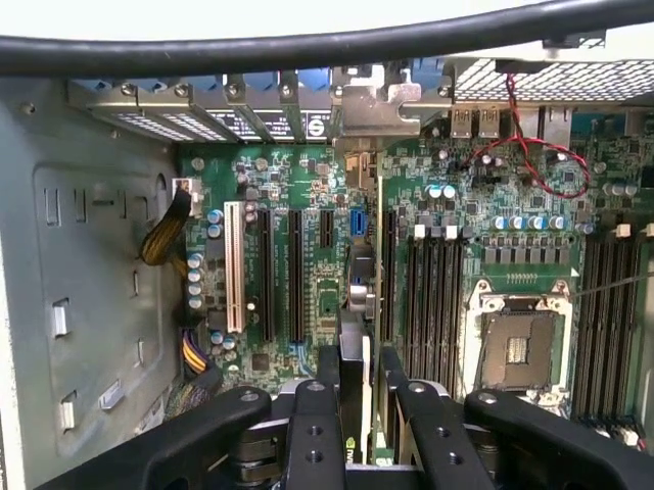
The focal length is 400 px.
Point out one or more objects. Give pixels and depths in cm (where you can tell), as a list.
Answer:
- open processor socket [516, 352]: 28.4 cm
- gpu [358, 307]

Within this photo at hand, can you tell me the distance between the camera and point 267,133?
22.8 cm

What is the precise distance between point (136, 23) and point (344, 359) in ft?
0.388

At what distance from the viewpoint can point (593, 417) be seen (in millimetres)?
290

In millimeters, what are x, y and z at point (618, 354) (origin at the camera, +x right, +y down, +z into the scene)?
(210, 76, 286)

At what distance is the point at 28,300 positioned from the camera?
13.6cm

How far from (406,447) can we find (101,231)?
160mm

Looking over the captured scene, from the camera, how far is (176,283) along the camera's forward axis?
27.1cm

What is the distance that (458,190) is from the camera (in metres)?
0.271

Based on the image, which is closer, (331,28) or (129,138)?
(331,28)

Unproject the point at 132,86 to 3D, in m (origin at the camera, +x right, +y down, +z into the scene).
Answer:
(-0.074, -0.062, 0.152)

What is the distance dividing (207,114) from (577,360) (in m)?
0.293

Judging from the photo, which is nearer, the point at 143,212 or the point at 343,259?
the point at 143,212

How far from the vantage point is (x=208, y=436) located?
8.8 centimetres

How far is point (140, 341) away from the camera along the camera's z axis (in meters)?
0.222

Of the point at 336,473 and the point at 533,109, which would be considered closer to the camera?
the point at 336,473

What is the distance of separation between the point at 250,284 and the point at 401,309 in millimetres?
105

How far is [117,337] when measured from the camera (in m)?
0.196
